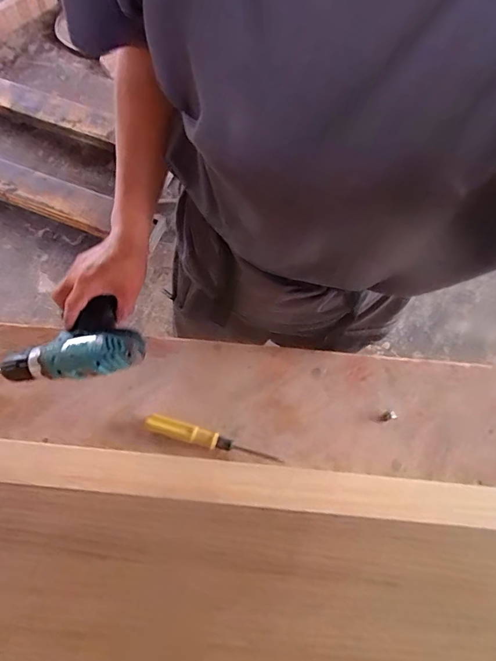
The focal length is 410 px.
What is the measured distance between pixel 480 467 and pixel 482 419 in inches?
2.74

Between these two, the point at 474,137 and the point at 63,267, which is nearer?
the point at 474,137

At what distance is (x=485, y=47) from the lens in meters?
0.18

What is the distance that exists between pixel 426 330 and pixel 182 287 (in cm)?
114.5

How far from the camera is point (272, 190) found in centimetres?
30.6

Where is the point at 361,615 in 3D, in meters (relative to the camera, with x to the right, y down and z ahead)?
(0.118, 0.297, 0.421)

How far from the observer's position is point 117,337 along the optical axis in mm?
499

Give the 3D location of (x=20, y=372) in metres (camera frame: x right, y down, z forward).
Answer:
(-0.289, 0.053, 0.516)

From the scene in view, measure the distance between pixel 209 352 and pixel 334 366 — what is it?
0.617ft

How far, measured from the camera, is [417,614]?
42.4 centimetres

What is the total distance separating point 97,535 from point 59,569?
0.148 ft

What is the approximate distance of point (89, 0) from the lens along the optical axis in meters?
0.34

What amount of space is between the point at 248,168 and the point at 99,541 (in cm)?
40.4

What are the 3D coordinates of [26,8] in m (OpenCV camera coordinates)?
(-1.097, -1.595, 2.007)

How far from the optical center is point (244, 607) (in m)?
0.41

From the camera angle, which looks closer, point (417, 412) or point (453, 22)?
point (453, 22)

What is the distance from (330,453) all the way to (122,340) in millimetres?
314

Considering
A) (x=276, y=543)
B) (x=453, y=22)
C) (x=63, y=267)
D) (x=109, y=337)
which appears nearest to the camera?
(x=453, y=22)

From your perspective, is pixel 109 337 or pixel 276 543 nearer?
pixel 276 543

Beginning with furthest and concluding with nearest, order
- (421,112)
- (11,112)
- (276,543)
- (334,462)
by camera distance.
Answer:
(11,112) > (334,462) > (276,543) > (421,112)

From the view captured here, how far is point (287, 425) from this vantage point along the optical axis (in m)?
0.57

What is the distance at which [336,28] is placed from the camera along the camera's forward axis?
0.622ft

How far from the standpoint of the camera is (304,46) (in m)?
0.20
